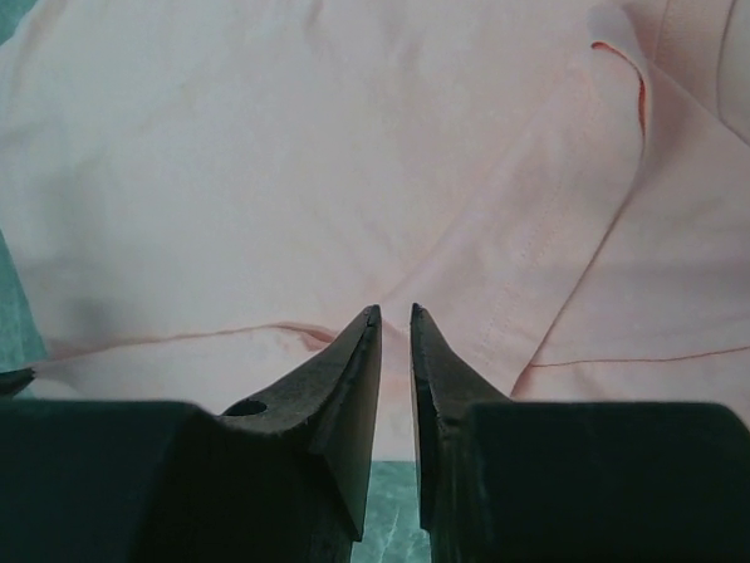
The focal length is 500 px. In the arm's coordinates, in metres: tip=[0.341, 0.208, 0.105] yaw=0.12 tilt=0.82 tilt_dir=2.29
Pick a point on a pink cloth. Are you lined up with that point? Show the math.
Pink cloth: pixel (315, 148)
Where the gripper would land if lowered vertically: (507, 260)
Gap right in the picture ≈ -0.109 m
Gap up in the picture ≈ 0.048 m
Picture right, in the arm's axes = (cos(yaw), sin(yaw)) = (cos(0.12), sin(0.12)) = (0.993, 0.120)
Picture up, in the arm's axes = (-sin(yaw), cos(yaw)) = (-0.120, 0.993)
Move = gap right × picture right + gap up × picture up = -0.109 × (0.993, 0.120) + 0.048 × (-0.120, 0.993) = (-0.114, 0.035) m
New position = tip + move = (0.341, 0.208) + (-0.114, 0.035) = (0.227, 0.243) m
Length of the move = √((-0.114)² + 0.035²) = 0.119 m
Lined up (within 0.02 m)? 0.119 ≥ 0.02, so no
